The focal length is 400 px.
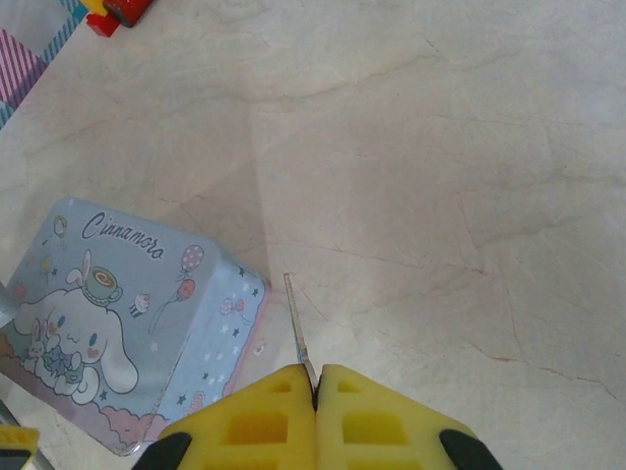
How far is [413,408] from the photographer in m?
0.071

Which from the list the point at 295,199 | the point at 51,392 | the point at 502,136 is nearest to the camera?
the point at 51,392

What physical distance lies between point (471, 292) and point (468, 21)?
228 mm

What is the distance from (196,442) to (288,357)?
0.222 metres

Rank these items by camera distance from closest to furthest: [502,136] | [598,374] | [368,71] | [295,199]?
[598,374]
[502,136]
[295,199]
[368,71]

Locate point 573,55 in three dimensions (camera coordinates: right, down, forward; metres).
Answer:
(0.187, -0.128, 0.287)

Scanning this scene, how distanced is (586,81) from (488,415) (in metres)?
0.232

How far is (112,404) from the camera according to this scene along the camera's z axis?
22.3 cm

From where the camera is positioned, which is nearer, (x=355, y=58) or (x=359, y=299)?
(x=359, y=299)

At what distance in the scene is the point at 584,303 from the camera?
228 mm

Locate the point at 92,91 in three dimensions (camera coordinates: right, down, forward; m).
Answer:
(-0.274, -0.179, 0.490)

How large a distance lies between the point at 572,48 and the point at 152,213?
36.7 centimetres

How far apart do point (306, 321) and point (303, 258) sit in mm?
48

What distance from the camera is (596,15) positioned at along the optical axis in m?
0.293

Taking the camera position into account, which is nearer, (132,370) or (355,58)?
(132,370)

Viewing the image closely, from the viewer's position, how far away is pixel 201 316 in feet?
0.755

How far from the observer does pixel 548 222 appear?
0.822ft

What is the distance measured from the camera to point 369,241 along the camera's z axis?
287mm

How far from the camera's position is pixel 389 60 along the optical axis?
344 mm

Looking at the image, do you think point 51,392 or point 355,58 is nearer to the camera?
point 51,392

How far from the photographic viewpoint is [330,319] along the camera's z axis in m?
0.276

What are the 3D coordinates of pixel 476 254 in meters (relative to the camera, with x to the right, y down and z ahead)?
(0.105, 0.013, 0.259)

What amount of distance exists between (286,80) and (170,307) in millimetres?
244
